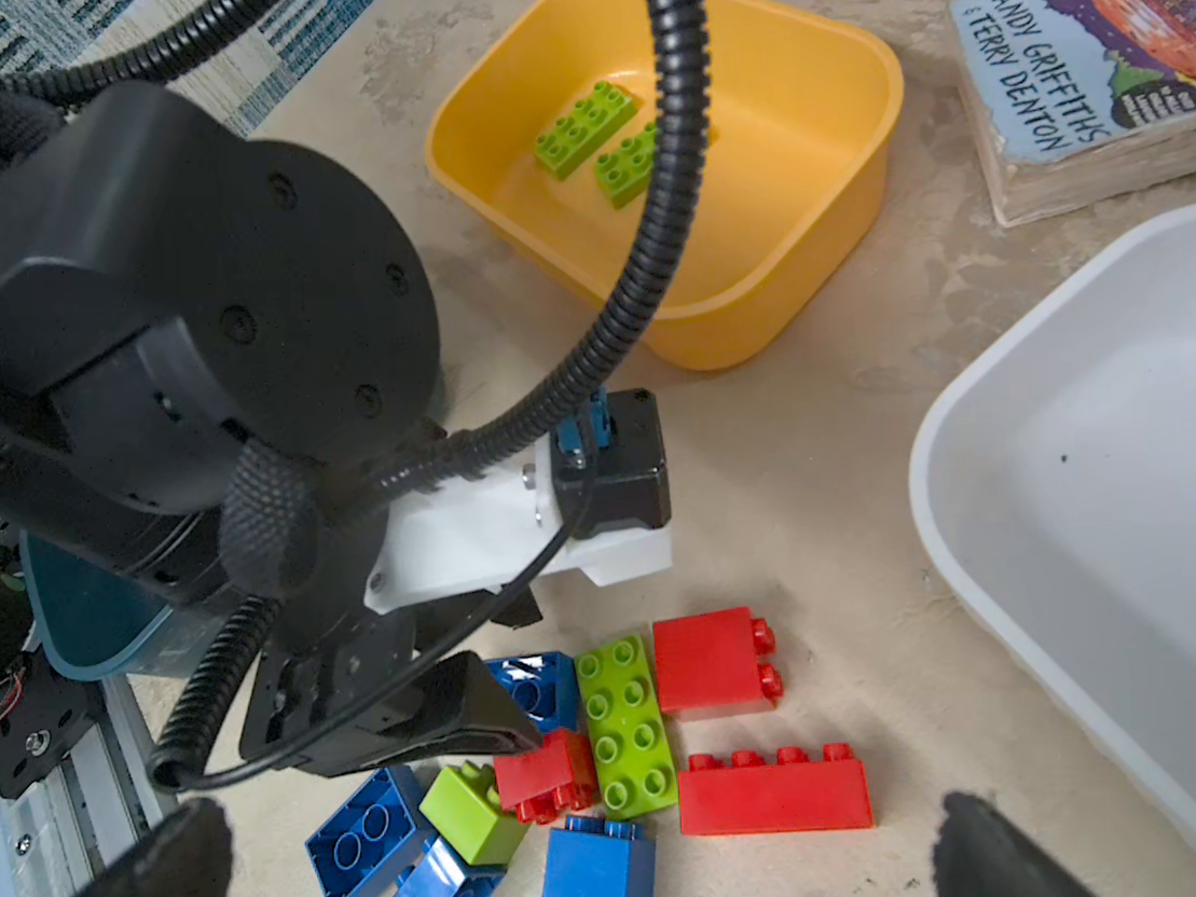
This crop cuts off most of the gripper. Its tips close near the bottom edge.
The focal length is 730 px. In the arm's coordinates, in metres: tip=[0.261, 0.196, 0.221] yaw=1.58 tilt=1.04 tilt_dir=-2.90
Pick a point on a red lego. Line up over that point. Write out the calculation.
Red lego: at (757, 797)
Spot straight below the gripper: (796, 886)
Gap right in the picture ≈ -0.007 m
Gap up in the picture ≈ 0.025 m
Picture right, in the arm's axes = (cos(yaw), sin(yaw)) = (cos(1.58), sin(1.58)) = (-0.009, 1.000)
Picture up, in the arm's axes = (-sin(yaw), cos(yaw)) = (-1.000, -0.009)
Move = gap right × picture right + gap up × picture up = -0.007 × (-0.009, 1.000) + 0.025 × (-1.000, -0.009) = (-0.025, -0.007) m
New position = tip + move = (0.261, 0.196) + (-0.025, -0.007) = (0.236, 0.189) m
Distance to move = √((-0.025)² + (-0.007)²) = 0.026 m
Lined up to begin with (within 0.02 m)? 0.026 ≥ 0.02, so no
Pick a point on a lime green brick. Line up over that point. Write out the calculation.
Lime green brick: at (620, 702)
Spot straight below the gripper: (796, 886)
Gap right in the picture ≈ -0.062 m
Gap up in the picture ≈ 0.062 m
Picture right, in the arm's axes = (cos(yaw), sin(yaw)) = (cos(1.58), sin(1.58)) = (-0.009, 1.000)
Picture up, in the arm's axes = (-sin(yaw), cos(yaw)) = (-1.000, -0.009)
Move = gap right × picture right + gap up × picture up = -0.062 × (-0.009, 1.000) + 0.062 × (-1.000, -0.009) = (-0.061, -0.063) m
New position = tip + move = (0.261, 0.196) + (-0.061, -0.063) = (0.200, 0.133) m
Distance to move = √((-0.061)² + (-0.063)²) = 0.088 m
Lined up to begin with (within 0.02 m)? 0.088 ≥ 0.02, so no
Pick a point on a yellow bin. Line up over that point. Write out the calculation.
Yellow bin: at (807, 82)
Spot straight below the gripper: (796, 886)
Gap right in the picture ≈ 0.056 m
Gap up in the picture ≈ 0.333 m
Picture right, in the arm's axes = (cos(yaw), sin(yaw)) = (cos(1.58), sin(1.58)) = (-0.009, 1.000)
Picture up, in the arm's axes = (-sin(yaw), cos(yaw)) = (-1.000, -0.009)
Move = gap right × picture right + gap up × picture up = 0.056 × (-0.009, 1.000) + 0.333 × (-1.000, -0.009) = (-0.334, 0.053) m
New position = tip + move = (0.261, 0.196) + (-0.334, 0.053) = (-0.073, 0.249) m
Distance to move = √((-0.334)² + 0.053²) = 0.338 m
Lined up to begin with (within 0.02 m)? 0.338 ≥ 0.02, so no
